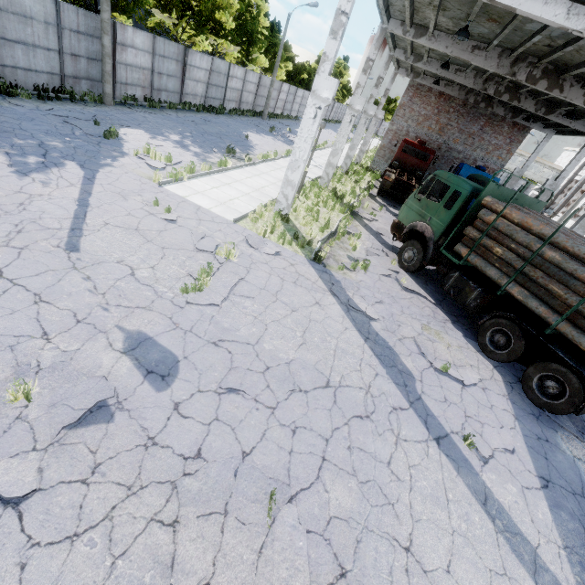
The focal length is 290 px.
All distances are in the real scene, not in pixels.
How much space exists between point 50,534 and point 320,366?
451 centimetres

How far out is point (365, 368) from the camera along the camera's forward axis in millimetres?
6551

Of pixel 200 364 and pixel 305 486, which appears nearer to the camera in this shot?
pixel 305 486

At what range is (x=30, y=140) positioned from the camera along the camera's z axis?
387 inches

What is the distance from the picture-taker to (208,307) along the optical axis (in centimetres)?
642

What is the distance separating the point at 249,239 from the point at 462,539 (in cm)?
824

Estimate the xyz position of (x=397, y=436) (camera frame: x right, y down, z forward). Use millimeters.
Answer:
(1939, 2667, 5418)

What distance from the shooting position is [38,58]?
13258 millimetres

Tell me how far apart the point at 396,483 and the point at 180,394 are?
12.3 feet

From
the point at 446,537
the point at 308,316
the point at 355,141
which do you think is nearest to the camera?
the point at 446,537

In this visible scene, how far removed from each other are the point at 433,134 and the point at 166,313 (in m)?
28.9

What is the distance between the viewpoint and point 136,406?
4.31 meters

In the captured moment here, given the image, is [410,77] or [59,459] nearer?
[59,459]

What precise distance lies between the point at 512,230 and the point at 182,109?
23341 mm

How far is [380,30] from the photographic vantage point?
1362 centimetres

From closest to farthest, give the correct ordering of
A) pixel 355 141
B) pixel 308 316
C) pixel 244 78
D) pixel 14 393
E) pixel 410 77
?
pixel 14 393 < pixel 308 316 < pixel 355 141 < pixel 410 77 < pixel 244 78

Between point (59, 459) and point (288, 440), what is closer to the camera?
point (59, 459)

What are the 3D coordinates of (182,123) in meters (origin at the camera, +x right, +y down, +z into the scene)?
(-6.95, -10.65, 18.47)

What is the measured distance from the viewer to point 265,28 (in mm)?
31953

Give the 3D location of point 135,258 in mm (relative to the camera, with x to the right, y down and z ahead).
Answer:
(-3699, -809, 6902)

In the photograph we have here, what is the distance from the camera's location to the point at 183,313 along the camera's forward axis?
238 inches

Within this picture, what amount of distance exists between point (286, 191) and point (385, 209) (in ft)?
30.4

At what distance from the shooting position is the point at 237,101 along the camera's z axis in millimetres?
28812
